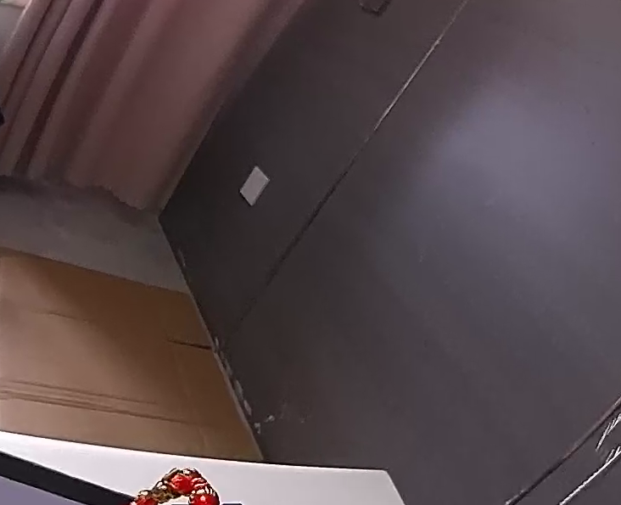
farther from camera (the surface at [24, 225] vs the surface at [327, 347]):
the surface at [24, 225]
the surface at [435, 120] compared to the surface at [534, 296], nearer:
the surface at [534, 296]
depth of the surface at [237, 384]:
119.6 cm
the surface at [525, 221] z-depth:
81.2 cm
